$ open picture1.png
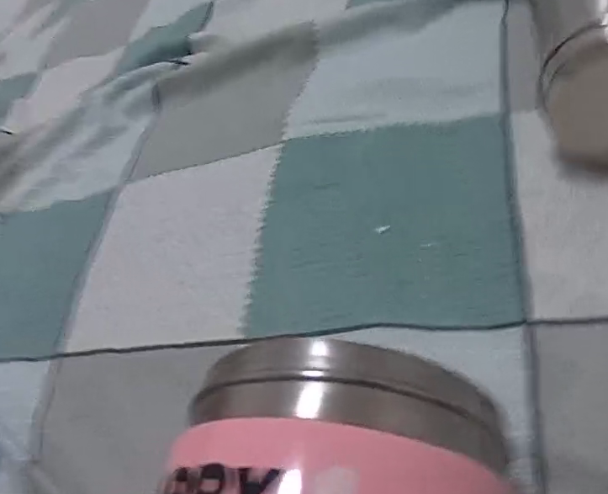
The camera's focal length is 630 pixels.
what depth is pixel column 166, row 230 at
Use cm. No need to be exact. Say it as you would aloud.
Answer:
Twenty-nine centimetres.
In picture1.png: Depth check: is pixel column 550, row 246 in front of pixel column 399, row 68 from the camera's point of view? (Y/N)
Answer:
Y.
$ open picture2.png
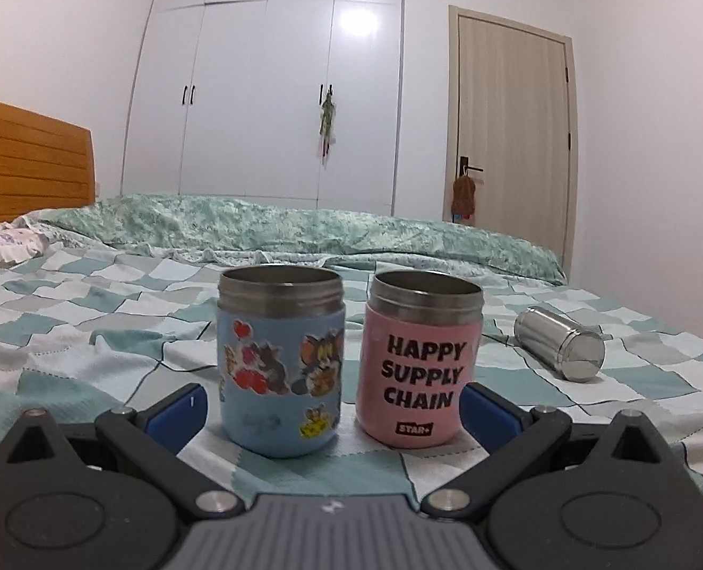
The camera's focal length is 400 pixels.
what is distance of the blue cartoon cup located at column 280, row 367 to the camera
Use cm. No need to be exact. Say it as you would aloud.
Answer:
Twenty-one centimetres.
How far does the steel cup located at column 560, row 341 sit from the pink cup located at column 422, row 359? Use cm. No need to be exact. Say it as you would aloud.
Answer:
Twenty-six centimetres.
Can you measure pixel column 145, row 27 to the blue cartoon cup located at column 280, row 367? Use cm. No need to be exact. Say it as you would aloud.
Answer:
Two hundred eighty-nine centimetres.
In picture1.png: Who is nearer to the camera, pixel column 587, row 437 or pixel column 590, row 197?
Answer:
Pixel column 587, row 437.
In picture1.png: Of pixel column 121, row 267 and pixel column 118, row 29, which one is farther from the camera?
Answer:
Pixel column 118, row 29.
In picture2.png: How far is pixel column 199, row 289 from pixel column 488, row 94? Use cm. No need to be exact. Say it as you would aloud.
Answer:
Two hundred twenty-one centimetres.
